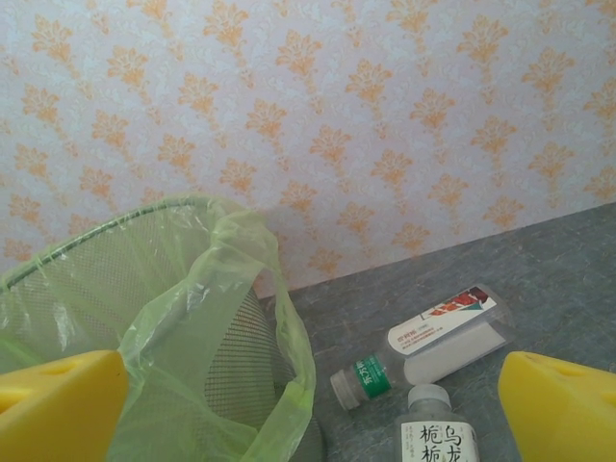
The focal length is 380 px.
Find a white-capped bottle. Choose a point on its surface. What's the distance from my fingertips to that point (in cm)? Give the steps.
Where the fingertips would meet: at (313, 369), depth ≈ 9.3 cm
White-capped bottle: at (433, 433), depth ≈ 32.4 cm
Forward = object depth − fingertip depth = 32.4 − 9.3 = 23.1 cm
Right of the fingertips ≈ 10.5 cm
Down from the fingertips ≈ 14.3 cm
Distance = √(forward² + right² + down²) = √(23.1² + 10.5² + 14.3²) = 29.1 cm
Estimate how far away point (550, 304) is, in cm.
44.7
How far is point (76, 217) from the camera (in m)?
0.604
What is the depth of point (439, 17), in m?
0.439
